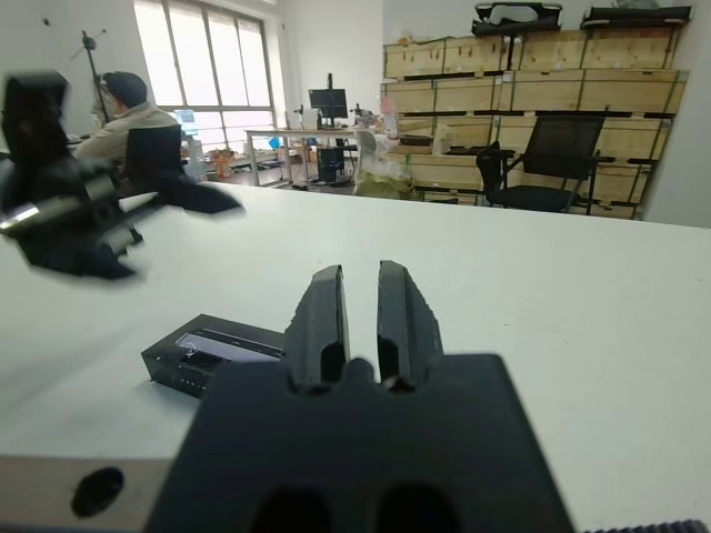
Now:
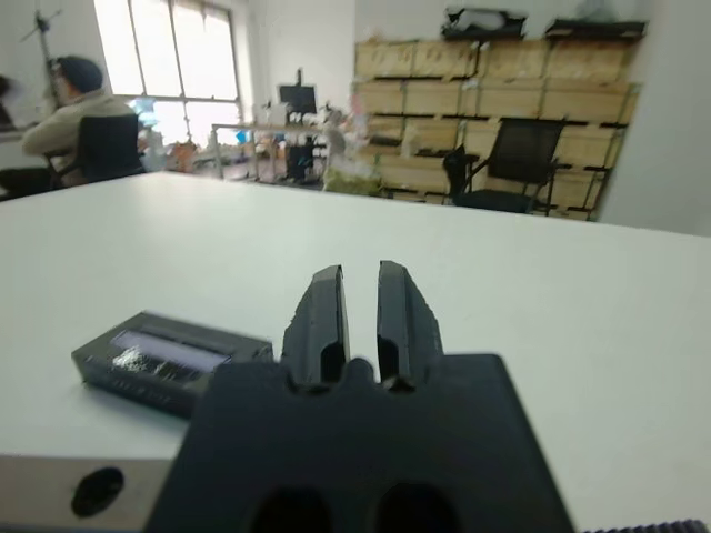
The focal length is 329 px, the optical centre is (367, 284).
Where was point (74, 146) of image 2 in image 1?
[123, 156]
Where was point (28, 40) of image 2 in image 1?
[76, 58]
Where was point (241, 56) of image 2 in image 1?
[274, 63]
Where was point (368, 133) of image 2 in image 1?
[398, 133]
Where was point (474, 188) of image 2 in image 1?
[510, 184]
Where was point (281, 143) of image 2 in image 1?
[313, 147]
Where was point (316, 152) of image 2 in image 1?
[347, 154]
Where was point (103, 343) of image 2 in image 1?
[169, 344]
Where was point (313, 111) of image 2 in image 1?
[344, 114]
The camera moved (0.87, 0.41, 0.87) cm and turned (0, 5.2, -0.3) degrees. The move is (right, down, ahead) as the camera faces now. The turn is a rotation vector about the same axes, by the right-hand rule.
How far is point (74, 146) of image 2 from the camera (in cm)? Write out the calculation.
Match in image 1: (123, 156)
Lens distortion: small
Corrected for the turn = (123, 156) rotated by (0, -5.2, 0.3) degrees = (74, 145)
Shift in y = 145 − 146 = -1 px, too small to triangulate
Depth by eye ≈ 166.1 cm
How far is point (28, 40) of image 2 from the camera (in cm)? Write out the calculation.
Match in image 1: (76, 58)
Lens distortion: too large to triangulate
Depth by eye ≈ 248.9 cm
